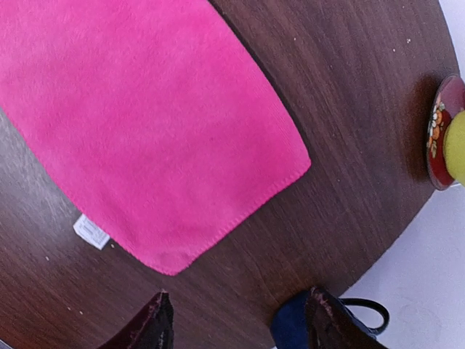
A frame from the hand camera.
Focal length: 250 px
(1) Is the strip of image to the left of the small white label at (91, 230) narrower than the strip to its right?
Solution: Yes.
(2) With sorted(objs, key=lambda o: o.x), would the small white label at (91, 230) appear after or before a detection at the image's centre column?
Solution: Before.
